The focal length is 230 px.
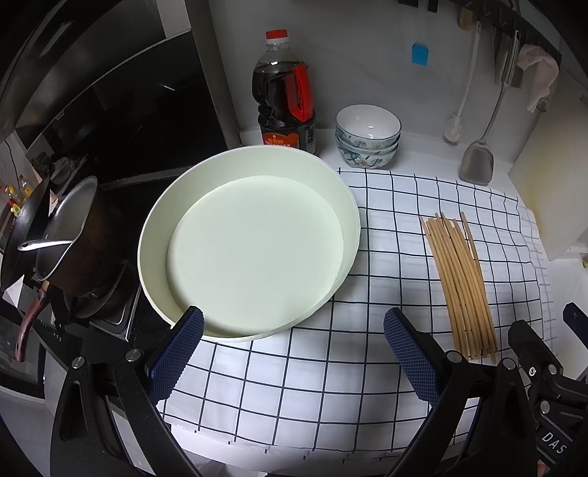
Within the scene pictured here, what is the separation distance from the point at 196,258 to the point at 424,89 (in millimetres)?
509

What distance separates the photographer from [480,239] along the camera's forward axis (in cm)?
30.3

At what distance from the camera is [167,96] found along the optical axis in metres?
0.289

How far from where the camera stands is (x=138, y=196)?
1.423 ft

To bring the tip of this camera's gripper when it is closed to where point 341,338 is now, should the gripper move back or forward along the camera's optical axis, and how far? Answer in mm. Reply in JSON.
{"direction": "forward", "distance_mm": 123}

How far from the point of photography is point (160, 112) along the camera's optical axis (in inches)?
12.48

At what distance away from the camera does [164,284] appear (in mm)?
273

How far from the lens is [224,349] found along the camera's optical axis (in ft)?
0.833

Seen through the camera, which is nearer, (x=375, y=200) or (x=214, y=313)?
(x=214, y=313)

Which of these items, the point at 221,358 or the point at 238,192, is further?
the point at 238,192

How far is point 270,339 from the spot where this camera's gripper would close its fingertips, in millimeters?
155

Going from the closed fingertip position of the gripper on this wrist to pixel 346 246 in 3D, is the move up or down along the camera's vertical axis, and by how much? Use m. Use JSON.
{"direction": "up", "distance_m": 0.033}

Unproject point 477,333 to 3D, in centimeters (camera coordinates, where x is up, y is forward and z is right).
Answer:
(-12.8, 22.6, 26.4)

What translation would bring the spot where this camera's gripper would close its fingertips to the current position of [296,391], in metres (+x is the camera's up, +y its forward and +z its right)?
(-0.135, 0.092, 0.003)

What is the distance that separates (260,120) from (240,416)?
437mm

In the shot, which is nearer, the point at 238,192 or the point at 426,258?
the point at 426,258

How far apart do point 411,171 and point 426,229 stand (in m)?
0.151

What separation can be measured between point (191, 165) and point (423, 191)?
1.539 ft

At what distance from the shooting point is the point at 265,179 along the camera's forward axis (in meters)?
0.365

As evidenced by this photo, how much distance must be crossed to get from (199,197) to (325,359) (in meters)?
0.315

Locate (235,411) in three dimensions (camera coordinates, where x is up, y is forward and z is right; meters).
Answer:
(-0.199, 0.210, -0.070)

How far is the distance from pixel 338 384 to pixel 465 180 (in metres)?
0.450

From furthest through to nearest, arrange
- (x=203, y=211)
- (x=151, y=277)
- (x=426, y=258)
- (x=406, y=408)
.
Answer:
(x=203, y=211)
(x=426, y=258)
(x=151, y=277)
(x=406, y=408)

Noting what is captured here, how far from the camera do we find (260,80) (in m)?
0.266

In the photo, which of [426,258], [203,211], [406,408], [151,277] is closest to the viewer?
[406,408]

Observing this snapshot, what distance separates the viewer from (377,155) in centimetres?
33.7

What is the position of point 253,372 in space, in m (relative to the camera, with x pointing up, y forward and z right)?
(-0.153, 0.237, -0.050)
